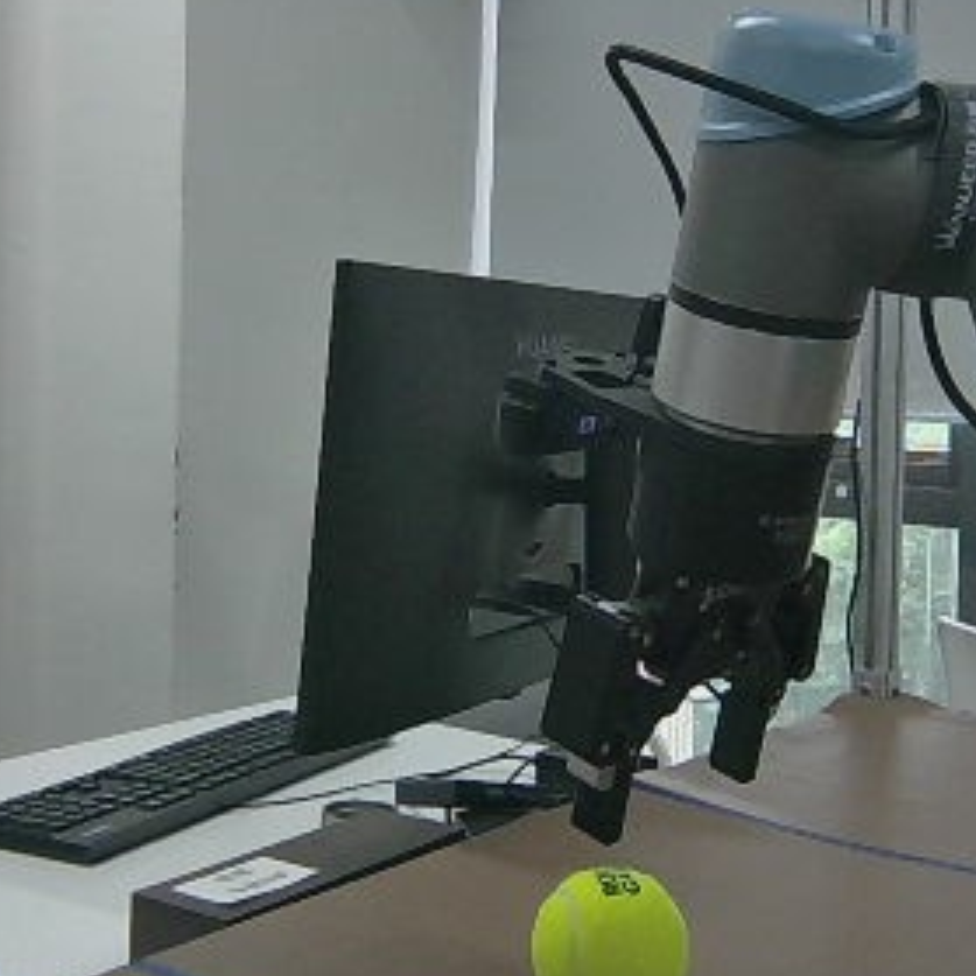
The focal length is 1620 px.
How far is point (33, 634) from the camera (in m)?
2.555
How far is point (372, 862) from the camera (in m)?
1.033
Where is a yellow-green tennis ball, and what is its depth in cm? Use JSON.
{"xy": [610, 942], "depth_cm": 68.4}
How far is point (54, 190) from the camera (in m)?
2.540
